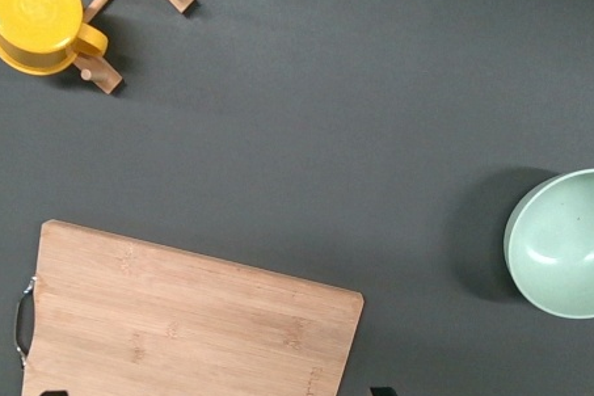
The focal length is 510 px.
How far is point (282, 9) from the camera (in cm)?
46.2
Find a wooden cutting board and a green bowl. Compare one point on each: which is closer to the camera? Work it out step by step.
Wooden cutting board: pixel (194, 361), depth ~ 53.4 cm
Green bowl: pixel (588, 231), depth ~ 47.7 cm
Depths: 47.7 < 53.4
Closer to the camera: green bowl
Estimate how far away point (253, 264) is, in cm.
51.7
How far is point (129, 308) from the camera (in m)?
0.526
